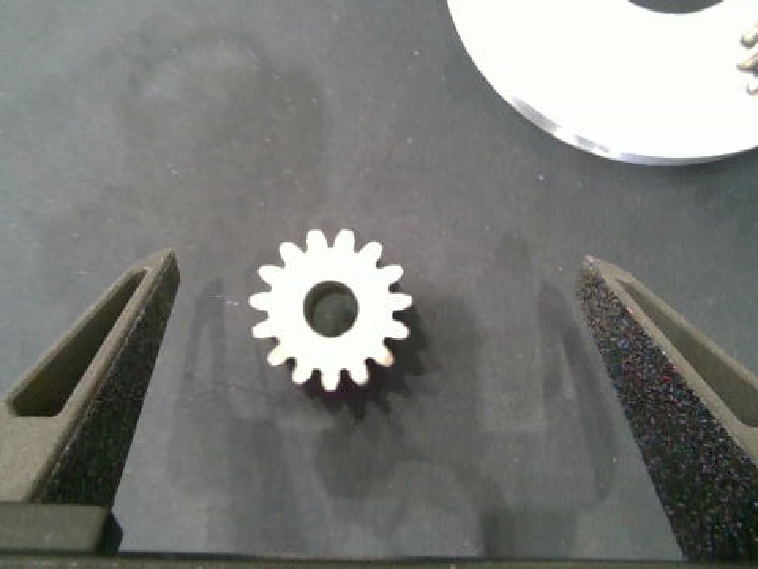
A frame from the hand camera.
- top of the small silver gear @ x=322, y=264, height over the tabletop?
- 2.5 cm
